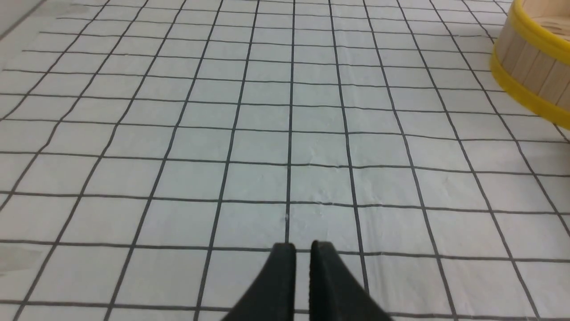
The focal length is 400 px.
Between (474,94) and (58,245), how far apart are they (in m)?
0.408

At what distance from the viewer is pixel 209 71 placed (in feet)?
1.481

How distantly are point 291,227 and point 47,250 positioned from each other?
16.8cm

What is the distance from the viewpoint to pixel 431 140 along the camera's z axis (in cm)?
37.3

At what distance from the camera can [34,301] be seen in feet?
0.817

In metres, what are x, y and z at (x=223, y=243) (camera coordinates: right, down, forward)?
(-0.045, 0.055, 0.284)

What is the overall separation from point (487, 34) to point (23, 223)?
56.1 centimetres

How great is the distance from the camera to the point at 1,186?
31.8cm

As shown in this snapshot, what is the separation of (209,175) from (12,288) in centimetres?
15.2

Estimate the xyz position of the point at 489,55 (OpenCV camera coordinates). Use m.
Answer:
(0.248, -0.135, 0.495)

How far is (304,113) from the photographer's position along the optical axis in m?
0.400

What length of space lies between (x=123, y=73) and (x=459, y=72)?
0.377m

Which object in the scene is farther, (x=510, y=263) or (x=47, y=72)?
(x=47, y=72)

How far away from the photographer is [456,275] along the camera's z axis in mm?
269

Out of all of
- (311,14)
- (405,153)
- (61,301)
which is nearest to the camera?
(61,301)

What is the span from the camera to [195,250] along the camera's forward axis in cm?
28.0

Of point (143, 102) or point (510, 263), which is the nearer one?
point (510, 263)

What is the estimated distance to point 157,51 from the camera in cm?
47.9

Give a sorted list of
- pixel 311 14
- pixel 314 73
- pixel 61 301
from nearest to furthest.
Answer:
pixel 61 301 < pixel 314 73 < pixel 311 14

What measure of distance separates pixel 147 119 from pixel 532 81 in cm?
37.9

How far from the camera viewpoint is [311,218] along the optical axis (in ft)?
0.991

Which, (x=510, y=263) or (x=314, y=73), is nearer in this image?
(x=510, y=263)

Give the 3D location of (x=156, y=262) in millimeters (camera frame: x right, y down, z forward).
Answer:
(-87, 65, 271)
